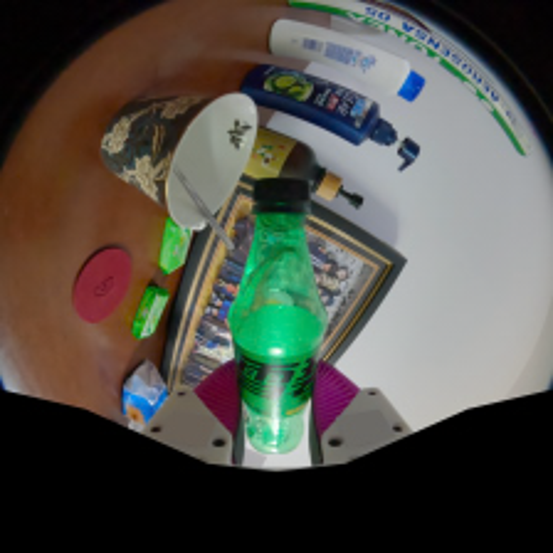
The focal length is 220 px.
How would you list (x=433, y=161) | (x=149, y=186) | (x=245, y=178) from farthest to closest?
1. (x=433, y=161)
2. (x=245, y=178)
3. (x=149, y=186)

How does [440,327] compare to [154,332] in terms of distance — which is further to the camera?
[440,327]

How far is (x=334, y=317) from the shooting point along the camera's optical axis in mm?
412

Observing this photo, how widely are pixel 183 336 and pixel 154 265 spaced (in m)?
0.210

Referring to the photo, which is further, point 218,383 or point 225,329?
point 225,329

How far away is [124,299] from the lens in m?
0.224

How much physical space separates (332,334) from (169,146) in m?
0.419

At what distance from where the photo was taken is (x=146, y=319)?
0.265 m

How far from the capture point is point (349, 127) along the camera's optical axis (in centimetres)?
19.5

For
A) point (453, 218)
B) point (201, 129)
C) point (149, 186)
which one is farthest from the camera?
point (453, 218)

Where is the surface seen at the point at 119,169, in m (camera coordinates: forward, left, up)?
(0.098, 0.102, 0.069)

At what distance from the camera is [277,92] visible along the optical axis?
19.0cm

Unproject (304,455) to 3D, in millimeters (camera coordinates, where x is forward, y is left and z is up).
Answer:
(663, -119, -761)

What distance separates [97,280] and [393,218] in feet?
1.593

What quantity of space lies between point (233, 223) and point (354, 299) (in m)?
0.261

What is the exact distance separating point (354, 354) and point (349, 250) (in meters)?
0.274

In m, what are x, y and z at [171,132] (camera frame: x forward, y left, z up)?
(0.075, 0.049, 0.067)

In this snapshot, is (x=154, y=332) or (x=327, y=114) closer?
(x=327, y=114)

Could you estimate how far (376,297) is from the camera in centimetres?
36.7

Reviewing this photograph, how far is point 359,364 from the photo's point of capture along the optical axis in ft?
1.602

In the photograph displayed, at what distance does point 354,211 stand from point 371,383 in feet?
1.499

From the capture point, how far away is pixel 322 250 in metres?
0.361

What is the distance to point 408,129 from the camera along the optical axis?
31.2cm
